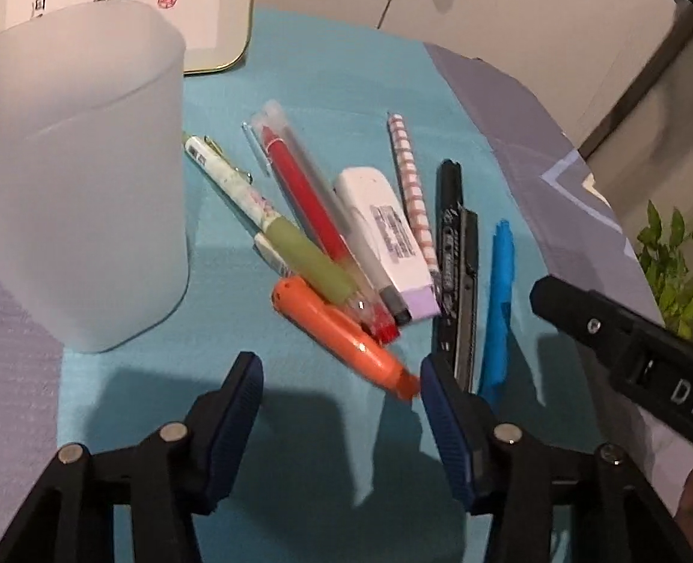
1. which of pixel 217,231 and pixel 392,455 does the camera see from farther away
pixel 217,231
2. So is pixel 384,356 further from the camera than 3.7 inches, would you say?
Yes
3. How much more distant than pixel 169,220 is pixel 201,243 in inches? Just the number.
2.0
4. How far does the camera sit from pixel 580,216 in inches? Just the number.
10.1
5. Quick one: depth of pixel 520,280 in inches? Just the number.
7.6
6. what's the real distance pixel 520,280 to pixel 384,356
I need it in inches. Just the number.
4.3
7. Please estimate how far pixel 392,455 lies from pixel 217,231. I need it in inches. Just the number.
4.6
